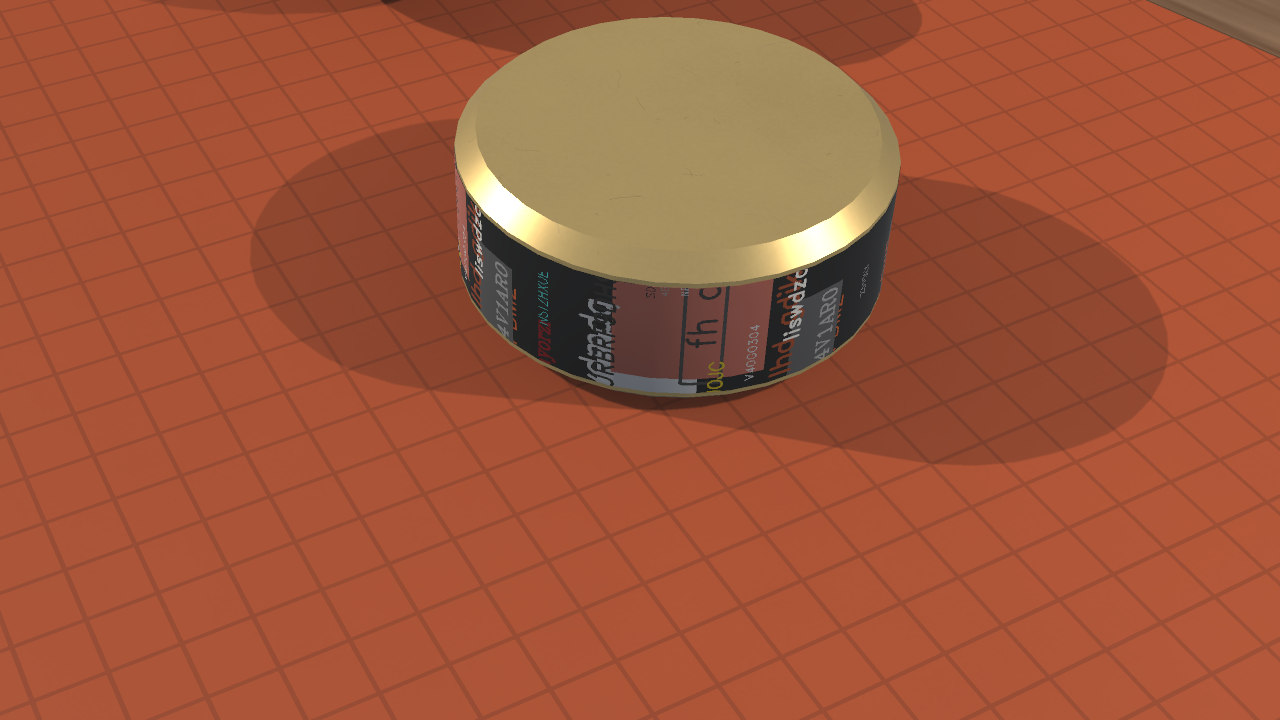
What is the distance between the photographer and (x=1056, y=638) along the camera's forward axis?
28.6 centimetres

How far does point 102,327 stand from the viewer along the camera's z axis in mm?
334

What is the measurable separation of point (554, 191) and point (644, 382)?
0.038 m

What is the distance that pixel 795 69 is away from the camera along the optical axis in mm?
345

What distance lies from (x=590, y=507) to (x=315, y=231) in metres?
0.095

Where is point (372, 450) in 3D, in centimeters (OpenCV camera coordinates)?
(-4.8, 1.6, 31.2)

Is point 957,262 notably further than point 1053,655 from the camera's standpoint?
Yes

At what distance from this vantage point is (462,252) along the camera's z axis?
0.336m

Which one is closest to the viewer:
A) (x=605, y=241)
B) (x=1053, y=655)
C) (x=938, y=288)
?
(x=1053, y=655)

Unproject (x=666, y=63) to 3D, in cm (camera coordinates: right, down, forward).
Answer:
(0.5, -5.9, 34.6)

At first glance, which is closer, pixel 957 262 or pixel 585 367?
pixel 585 367

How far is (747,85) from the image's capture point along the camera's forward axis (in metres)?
0.341

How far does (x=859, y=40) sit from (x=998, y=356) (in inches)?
4.49

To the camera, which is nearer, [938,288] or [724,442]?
[724,442]

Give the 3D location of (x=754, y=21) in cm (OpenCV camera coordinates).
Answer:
(2.8, -8.3, 42.5)

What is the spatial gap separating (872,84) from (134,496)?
19.7 centimetres

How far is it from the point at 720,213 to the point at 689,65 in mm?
48

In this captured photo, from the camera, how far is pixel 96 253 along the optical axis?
1.151 ft

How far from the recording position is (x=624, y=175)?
0.317 metres

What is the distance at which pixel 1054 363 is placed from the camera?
1.102 feet

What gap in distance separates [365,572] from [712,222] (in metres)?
0.085

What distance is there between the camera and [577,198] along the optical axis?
0.312 metres

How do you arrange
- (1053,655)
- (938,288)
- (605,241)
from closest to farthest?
(1053,655)
(605,241)
(938,288)
